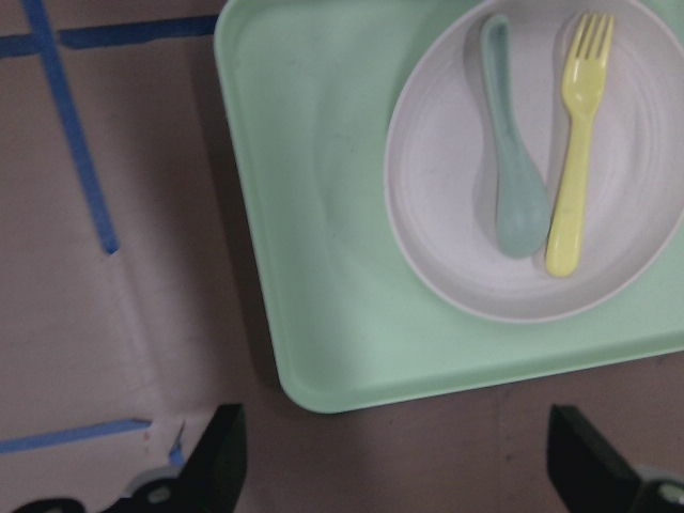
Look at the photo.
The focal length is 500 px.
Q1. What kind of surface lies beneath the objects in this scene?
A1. The objects rest on a flat, brownish surface that resembles paper or cardboard.

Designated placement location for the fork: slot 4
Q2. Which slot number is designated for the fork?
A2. The fork is designated for slot 4.

Q3. Give me the range from the camera to the plate at pixel (x=449, y=193). Give it in inches. Format: JSON
A3. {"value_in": 12.5}

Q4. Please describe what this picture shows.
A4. The picture shows a pale plate holding a grey-green spoon and a yellow fork on a mint-green tray, with strips of blue tape on the brown surface nearby and dark gripper parts at the lower edge.

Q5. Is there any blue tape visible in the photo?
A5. Yes, strips of blue tape are visible.

Q6. What's the depth of the point at (x=106, y=104) in this frame in inches? Format: JSON
A6. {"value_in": 10.6}

